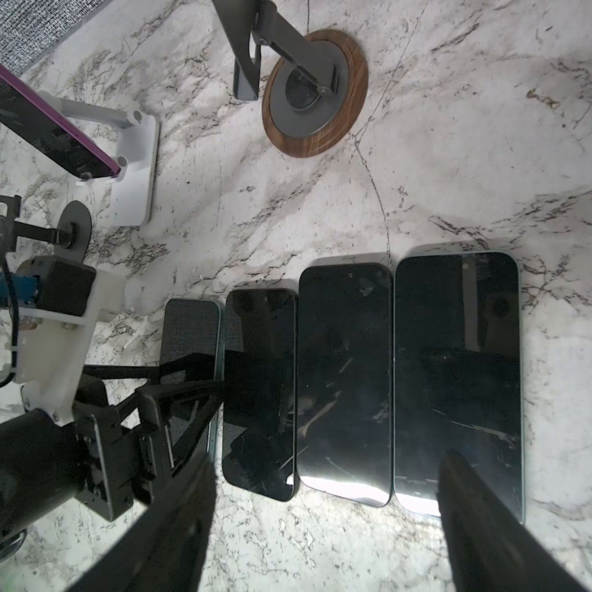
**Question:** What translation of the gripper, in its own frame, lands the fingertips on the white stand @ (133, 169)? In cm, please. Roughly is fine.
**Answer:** Shift 20 centimetres left, 3 centimetres up and 31 centimetres forward.

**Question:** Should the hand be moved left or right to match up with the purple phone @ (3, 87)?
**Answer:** Pretty sure it's left.

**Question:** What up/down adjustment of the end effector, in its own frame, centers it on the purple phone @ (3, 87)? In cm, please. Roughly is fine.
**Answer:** Approximately 10 centimetres up.

